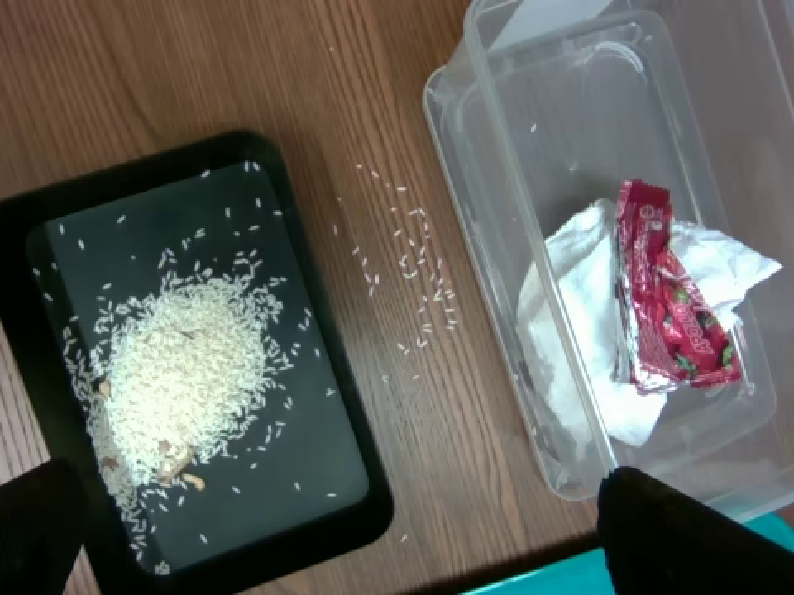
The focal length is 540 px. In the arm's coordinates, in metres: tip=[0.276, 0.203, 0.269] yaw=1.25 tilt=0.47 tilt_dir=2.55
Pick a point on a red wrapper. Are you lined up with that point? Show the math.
Red wrapper: pixel (677, 349)
Where the gripper would land: (290, 346)
Error right in the image ~ 0.237 m
Error up in the image ~ 0.004 m
Image right, in the arm's axes = (cos(yaw), sin(yaw)) = (cos(1.25), sin(1.25)) = (0.315, 0.949)
Image up, in the arm's axes = (-sin(yaw), cos(yaw)) = (-0.949, 0.315)
Move = error right * image right + error up * image up = 0.237 * (0.315, 0.949) + 0.004 * (-0.949, 0.315) = (0.071, 0.226) m
Goal = tip + move = (0.276, 0.203) + (0.071, 0.226) = (0.347, 0.429) m
Length of the move = sqrt(0.071**2 + 0.226**2) = 0.237 m
Lined up (within 0.02 m)? 0.237 >= 0.02, so no
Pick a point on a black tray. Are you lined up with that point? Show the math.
Black tray: pixel (272, 528)
Where the gripper would land: (290, 346)
Error right in the image ~ -0.011 m
Error up in the image ~ -0.126 m
Image right, in the arm's axes = (cos(yaw), sin(yaw)) = (cos(1.25), sin(1.25)) = (0.315, 0.949)
Image up, in the arm's axes = (-sin(yaw), cos(yaw)) = (-0.949, 0.315)
Move = error right * image right + error up * image up = -0.011 * (0.315, 0.949) + (-0.126) * (-0.949, 0.315) = (0.116, -0.050) m
Goal = tip + move = (0.276, 0.203) + (0.116, -0.050) = (0.392, 0.153) m
Length of the move = sqrt(0.116**2 + (-0.050)**2) = 0.126 m
Lined up (within 0.02 m)? 0.126 >= 0.02, so no
